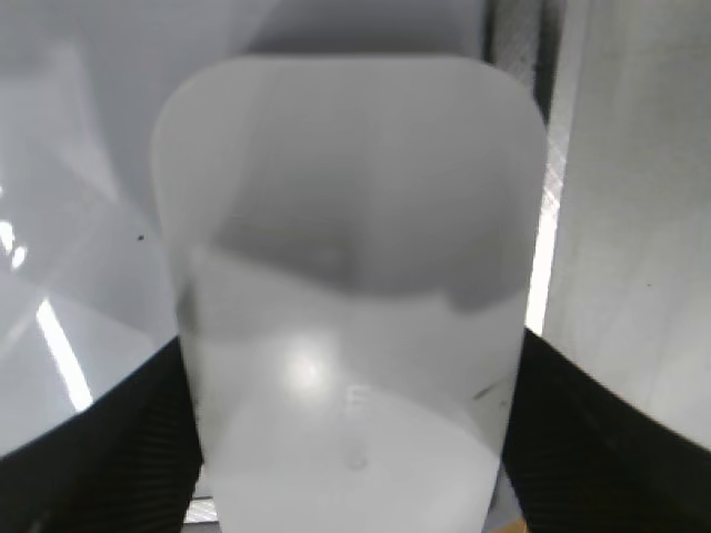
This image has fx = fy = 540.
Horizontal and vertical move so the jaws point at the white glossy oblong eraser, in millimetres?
1 to the left, 26 up
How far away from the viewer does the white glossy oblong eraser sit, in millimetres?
93
